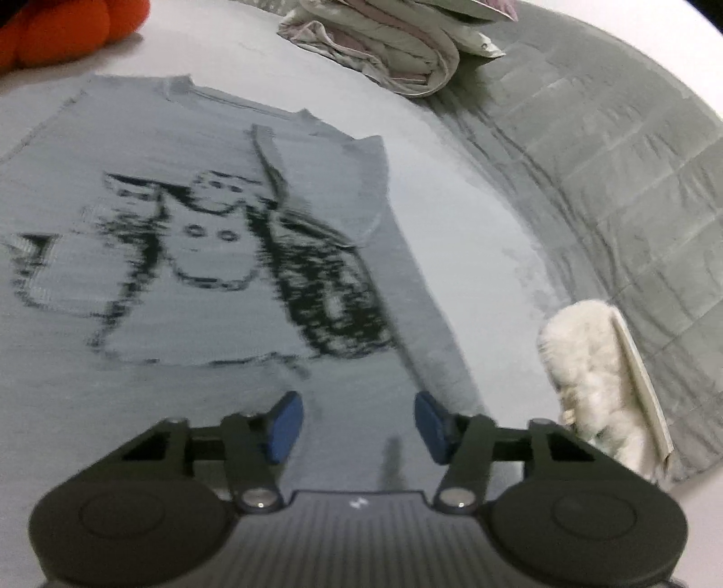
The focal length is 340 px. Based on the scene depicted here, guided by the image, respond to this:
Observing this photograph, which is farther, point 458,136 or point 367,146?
point 458,136

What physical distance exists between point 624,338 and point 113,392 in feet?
1.619

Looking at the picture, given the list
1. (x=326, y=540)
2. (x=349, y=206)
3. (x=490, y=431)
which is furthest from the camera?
(x=349, y=206)

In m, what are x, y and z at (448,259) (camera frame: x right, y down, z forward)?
(0.093, -0.061, 0.342)

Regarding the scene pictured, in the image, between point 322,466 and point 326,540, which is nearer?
point 326,540

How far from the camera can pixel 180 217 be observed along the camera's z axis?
181mm

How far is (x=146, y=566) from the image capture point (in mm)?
34

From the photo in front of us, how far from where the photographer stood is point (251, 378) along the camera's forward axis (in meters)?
0.155

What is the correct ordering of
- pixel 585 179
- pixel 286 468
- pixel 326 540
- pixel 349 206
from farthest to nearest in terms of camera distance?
pixel 585 179 > pixel 349 206 > pixel 286 468 > pixel 326 540

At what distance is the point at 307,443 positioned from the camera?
152mm

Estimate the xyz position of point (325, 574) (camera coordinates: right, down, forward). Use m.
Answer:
(-0.005, 0.039, 0.040)

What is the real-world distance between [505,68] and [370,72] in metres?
0.405

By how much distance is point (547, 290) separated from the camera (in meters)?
0.474

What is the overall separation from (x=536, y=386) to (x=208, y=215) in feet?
1.102

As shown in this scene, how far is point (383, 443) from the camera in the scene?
17.5 cm

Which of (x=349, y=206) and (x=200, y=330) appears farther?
(x=349, y=206)

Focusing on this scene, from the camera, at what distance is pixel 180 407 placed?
0.127 m

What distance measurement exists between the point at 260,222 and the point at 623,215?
2.123 ft

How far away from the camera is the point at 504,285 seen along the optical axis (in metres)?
0.396

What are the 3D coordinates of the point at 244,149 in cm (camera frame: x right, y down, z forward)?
(-10.0, -14.6, 25.6)

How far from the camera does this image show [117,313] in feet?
0.427

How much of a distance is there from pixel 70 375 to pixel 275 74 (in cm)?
50.5

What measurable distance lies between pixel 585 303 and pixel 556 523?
44.7 centimetres
